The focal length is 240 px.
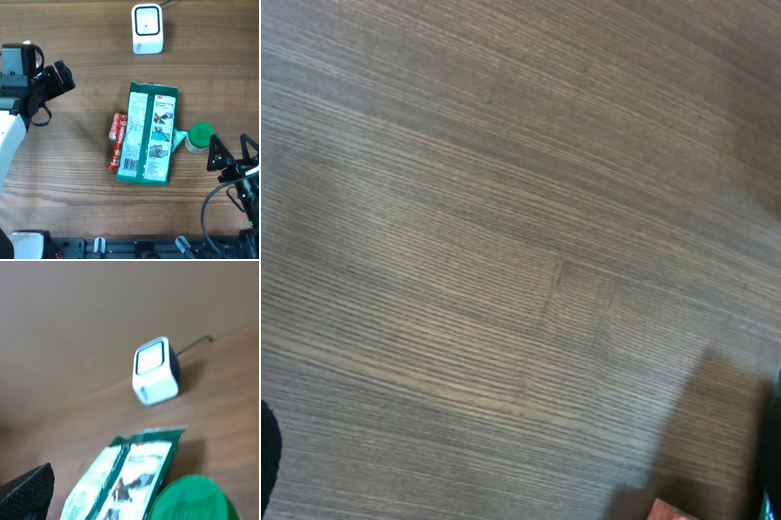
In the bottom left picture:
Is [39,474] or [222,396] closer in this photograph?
[39,474]

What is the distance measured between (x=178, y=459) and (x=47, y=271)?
541 millimetres

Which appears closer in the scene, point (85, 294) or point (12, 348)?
point (85, 294)

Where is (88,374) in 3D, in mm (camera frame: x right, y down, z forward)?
(-121, -49, 768)

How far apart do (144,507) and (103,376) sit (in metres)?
0.536

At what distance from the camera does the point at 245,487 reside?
9.44 inches

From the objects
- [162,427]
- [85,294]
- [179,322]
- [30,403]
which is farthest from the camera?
[30,403]

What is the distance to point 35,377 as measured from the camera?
0.845 metres

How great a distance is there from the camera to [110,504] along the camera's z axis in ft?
0.917

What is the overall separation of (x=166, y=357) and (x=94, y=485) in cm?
27.2

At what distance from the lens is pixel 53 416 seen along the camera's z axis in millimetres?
845

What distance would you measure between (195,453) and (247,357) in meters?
0.229

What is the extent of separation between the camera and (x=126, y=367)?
705mm

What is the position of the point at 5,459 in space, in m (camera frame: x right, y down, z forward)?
(-0.360, 0.204, 0.770)

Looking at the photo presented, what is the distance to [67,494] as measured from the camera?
43.6 centimetres

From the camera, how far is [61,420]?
0.762m

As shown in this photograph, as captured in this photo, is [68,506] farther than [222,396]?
No

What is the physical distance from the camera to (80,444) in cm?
55.6

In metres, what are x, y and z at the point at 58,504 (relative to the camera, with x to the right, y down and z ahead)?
(-0.117, 0.192, 0.426)

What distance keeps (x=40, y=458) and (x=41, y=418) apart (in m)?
0.299

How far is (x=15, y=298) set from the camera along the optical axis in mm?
686

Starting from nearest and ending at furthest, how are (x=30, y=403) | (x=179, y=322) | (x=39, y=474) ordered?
(x=39, y=474)
(x=179, y=322)
(x=30, y=403)

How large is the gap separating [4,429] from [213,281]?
980mm
